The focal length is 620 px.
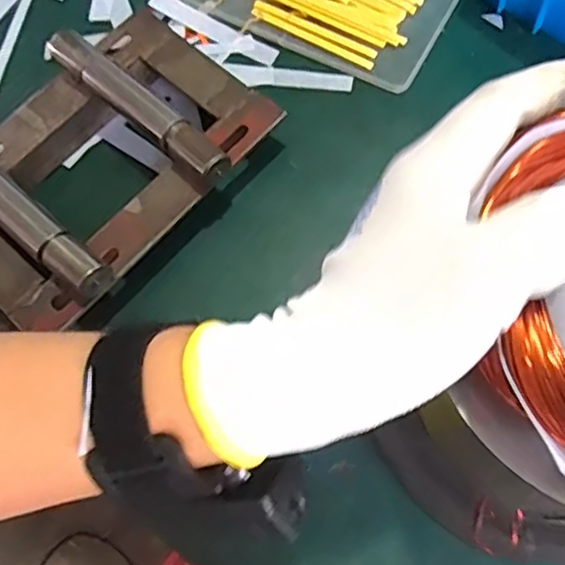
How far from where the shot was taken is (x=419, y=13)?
1.411 feet

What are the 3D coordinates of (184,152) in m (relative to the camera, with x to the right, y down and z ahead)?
(-0.055, -0.074, 0.361)

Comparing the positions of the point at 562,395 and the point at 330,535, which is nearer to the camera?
the point at 562,395

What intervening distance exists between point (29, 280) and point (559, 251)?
0.300 m

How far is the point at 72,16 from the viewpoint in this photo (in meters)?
0.457

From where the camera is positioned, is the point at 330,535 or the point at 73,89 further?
the point at 73,89

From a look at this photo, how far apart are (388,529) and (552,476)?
0.135 m

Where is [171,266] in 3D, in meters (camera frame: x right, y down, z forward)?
(-0.069, -0.010, 0.398)

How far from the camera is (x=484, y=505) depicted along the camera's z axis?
310 mm

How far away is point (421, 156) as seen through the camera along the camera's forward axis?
0.652ft

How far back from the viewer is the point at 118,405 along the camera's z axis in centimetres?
21.2

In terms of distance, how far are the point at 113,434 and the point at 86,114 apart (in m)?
0.269

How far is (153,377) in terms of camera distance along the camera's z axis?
20.8 cm

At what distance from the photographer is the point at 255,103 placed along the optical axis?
1.278 feet

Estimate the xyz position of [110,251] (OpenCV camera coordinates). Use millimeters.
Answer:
(-97, -18, 367)

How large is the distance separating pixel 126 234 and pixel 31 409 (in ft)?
0.498

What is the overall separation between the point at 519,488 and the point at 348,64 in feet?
0.958

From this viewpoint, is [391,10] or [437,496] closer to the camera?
[437,496]

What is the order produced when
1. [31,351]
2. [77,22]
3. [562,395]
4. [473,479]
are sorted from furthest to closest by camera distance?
[77,22], [473,479], [31,351], [562,395]

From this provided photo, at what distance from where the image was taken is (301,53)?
17.20 inches

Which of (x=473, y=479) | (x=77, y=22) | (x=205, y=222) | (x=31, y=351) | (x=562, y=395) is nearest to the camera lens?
(x=562, y=395)

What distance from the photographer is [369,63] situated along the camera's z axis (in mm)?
423

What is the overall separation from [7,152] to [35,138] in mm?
19
